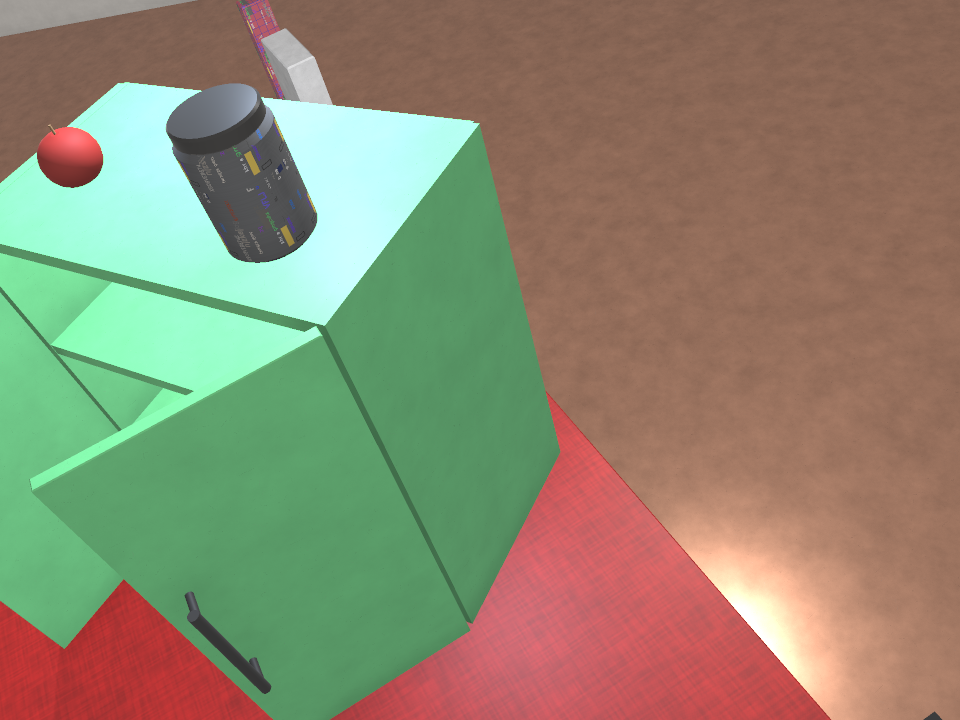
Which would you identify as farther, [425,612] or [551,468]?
[551,468]

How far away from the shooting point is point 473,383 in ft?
3.068

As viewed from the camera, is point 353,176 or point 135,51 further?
point 135,51

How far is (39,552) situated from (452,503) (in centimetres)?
54.4

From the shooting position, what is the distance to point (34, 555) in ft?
3.584

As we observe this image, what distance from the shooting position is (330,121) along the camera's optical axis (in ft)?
2.912

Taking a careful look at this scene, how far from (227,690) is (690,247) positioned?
1652 millimetres

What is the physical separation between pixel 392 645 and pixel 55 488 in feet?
1.549

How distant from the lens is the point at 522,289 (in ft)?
7.673

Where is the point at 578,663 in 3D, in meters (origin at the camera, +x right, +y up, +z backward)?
(0.113, -0.349, -1.015)

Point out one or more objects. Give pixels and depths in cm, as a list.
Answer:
- jar (242, 172): 68.5 cm

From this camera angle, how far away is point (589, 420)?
2.009 metres

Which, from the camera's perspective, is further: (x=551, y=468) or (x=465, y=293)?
(x=551, y=468)

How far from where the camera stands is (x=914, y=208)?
2.232 meters

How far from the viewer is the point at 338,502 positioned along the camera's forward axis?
808mm

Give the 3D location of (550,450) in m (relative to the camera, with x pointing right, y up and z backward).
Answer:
(0.094, -0.121, -1.179)

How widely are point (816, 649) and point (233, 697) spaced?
3.379 ft

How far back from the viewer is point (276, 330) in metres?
0.958
